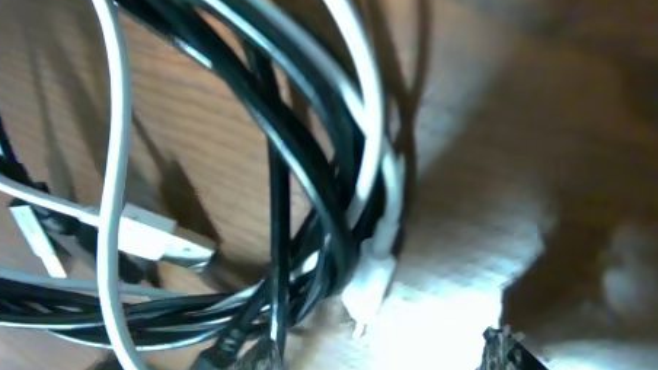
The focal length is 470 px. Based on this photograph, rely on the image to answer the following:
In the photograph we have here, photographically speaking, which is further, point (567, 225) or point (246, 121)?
point (246, 121)

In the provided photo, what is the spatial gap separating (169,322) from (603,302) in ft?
0.360

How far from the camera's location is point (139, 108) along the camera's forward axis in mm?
137

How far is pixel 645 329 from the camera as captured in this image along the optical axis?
0.080m

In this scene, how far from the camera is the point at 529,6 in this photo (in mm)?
76

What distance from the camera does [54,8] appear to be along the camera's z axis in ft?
0.469

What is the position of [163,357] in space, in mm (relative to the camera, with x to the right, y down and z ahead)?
(-61, 64, 176)

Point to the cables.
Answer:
(272,127)

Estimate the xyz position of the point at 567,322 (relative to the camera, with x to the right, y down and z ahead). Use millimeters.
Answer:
(47, 27, 88)

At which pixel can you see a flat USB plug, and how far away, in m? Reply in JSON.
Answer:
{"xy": [171, 249], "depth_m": 0.140}

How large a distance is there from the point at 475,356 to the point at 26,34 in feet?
0.523

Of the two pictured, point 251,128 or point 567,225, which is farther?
point 251,128

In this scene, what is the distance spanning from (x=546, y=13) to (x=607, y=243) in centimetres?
4.1

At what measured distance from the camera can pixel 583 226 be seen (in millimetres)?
81

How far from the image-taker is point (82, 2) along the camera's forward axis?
0.135 meters

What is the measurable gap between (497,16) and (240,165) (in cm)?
7.1

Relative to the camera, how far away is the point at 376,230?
4.03 inches

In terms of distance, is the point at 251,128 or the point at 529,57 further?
the point at 251,128

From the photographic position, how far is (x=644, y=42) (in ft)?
0.224
